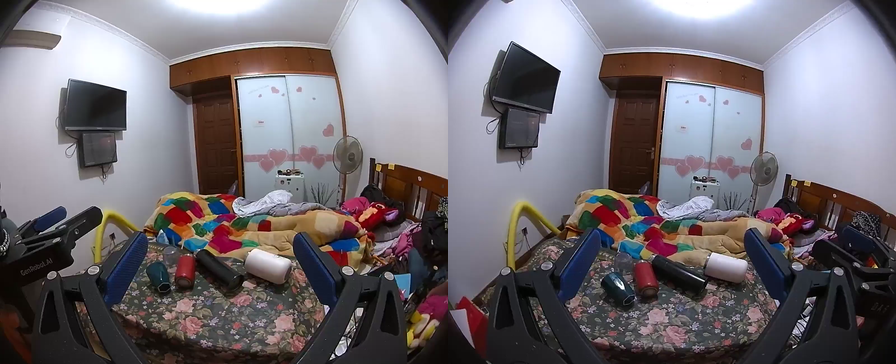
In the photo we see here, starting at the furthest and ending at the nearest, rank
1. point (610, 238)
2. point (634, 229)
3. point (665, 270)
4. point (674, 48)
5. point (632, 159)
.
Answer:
point (632, 159) > point (674, 48) > point (634, 229) > point (610, 238) > point (665, 270)

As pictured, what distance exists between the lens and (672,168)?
2.42 meters

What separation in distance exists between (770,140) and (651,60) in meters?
2.10

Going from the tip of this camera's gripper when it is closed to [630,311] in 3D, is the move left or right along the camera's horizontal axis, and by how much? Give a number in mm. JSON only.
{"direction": "left", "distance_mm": 114}

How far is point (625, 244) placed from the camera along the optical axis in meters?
0.79

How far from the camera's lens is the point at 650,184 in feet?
9.47

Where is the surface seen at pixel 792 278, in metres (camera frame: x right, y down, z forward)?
(0.061, 0.050, 0.061)

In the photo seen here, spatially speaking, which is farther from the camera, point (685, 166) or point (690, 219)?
point (685, 166)

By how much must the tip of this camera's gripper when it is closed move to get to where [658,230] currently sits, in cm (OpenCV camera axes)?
(-8.1, 24.4, 80.1)

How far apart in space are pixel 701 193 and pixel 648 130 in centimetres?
151.1

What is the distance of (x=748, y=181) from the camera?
94.99 inches

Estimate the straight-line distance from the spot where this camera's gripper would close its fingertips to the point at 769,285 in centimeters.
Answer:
8.4

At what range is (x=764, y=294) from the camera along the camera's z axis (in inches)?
16.10

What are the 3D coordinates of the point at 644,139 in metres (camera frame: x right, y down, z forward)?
(-0.487, -0.719, 2.936)

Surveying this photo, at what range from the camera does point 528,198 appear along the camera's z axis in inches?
43.26

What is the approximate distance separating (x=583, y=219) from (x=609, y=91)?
104.42 inches

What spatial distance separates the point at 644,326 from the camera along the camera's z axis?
12.20 inches

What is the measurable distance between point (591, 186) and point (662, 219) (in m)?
1.88

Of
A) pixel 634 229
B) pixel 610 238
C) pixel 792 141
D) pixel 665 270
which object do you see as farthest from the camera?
pixel 792 141

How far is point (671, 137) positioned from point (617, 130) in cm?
115.9

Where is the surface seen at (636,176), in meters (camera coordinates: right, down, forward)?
(-0.643, -0.068, 3.044)

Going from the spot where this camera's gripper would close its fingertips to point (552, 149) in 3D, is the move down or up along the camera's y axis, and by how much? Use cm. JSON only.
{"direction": "up", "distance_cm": 34.8}

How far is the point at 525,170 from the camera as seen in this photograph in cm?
105.2

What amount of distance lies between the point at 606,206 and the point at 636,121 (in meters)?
2.25

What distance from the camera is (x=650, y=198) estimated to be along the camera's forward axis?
4.655 ft

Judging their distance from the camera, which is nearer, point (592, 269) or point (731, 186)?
point (592, 269)

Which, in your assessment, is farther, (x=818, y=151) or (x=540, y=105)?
(x=818, y=151)
